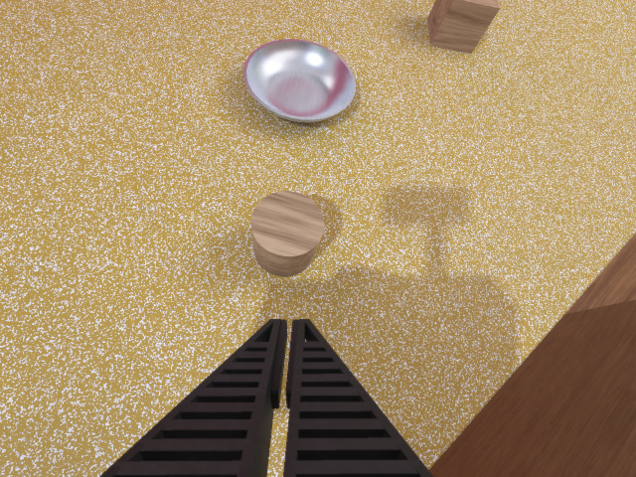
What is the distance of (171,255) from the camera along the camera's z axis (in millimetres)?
222

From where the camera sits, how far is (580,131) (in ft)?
1.15

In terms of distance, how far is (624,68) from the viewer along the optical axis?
0.42m

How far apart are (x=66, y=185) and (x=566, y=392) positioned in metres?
0.99

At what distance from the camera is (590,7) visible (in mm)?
476

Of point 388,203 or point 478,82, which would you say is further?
point 478,82

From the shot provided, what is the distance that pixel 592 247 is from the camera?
285mm

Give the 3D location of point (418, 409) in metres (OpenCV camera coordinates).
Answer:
(0.067, 0.115, 0.206)

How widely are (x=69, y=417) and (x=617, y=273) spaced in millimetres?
1753

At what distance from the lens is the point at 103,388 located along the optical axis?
18.4cm

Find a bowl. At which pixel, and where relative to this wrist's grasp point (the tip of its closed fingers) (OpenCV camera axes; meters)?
(299, 79), offset (-0.007, -0.194, 0.188)

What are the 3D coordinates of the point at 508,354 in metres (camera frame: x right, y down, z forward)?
(0.143, 0.087, 0.231)

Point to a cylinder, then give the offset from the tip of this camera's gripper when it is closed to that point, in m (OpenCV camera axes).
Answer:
(286,233), offset (-0.009, -0.038, 0.074)

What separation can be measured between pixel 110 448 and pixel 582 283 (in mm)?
367

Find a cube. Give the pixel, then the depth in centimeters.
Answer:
[460,23], 34.7 centimeters

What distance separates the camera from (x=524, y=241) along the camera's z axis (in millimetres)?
275

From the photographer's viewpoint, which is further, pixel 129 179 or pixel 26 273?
pixel 129 179

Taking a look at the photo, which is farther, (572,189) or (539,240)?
(572,189)

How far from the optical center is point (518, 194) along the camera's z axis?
29.7cm

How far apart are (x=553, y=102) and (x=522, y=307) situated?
27.0 centimetres
